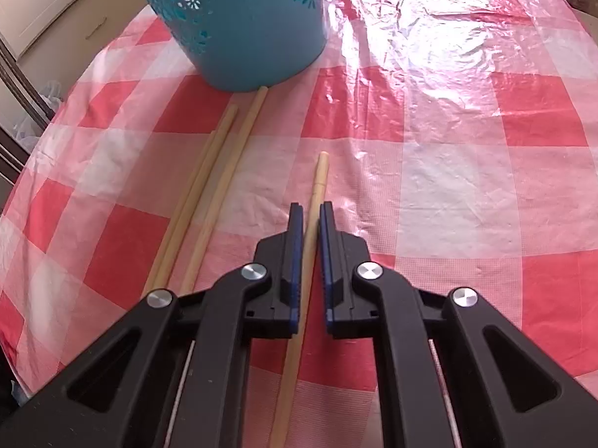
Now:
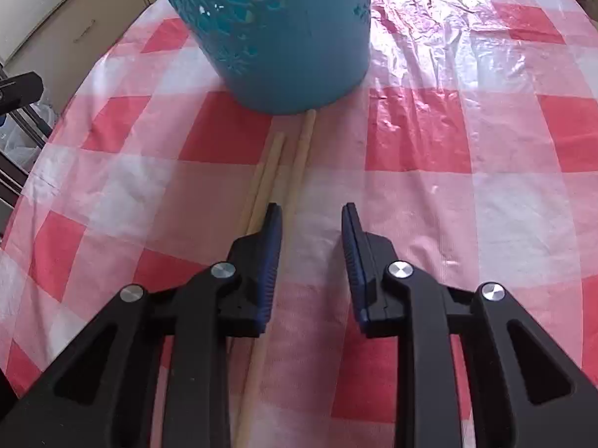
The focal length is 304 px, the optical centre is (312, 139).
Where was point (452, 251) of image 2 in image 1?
[370, 213]
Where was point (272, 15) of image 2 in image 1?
[216, 3]
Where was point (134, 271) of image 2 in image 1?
[106, 222]
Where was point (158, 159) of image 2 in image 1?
[137, 132]
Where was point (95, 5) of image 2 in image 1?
[106, 3]
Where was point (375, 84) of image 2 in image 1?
[326, 64]
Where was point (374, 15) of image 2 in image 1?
[339, 4]
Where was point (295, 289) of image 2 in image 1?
[224, 236]
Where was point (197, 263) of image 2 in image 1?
[154, 215]
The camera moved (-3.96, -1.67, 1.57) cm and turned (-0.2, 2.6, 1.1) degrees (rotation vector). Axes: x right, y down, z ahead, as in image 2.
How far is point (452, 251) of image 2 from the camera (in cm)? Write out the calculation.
In image 1: (370, 213)
Lens distortion: too large to triangulate
Depth by eye ≈ 11.4 cm
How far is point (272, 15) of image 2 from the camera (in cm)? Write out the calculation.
In image 1: (216, 3)
Lens distortion: too large to triangulate
Depth by eye ≈ 11.9 cm
